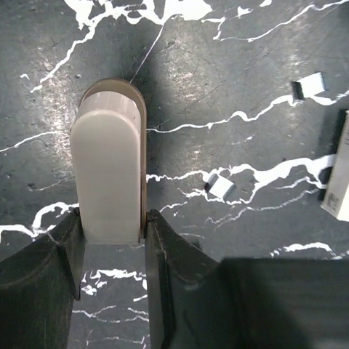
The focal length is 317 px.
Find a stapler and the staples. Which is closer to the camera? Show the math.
Stapler: pixel (108, 155), depth: about 9.9 cm
Staples: pixel (220, 186), depth: about 17.8 cm
Compare the depths: 9.9 < 17.8
Answer: stapler
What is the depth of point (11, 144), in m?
0.173
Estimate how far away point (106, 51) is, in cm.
15.5
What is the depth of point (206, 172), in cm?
17.5
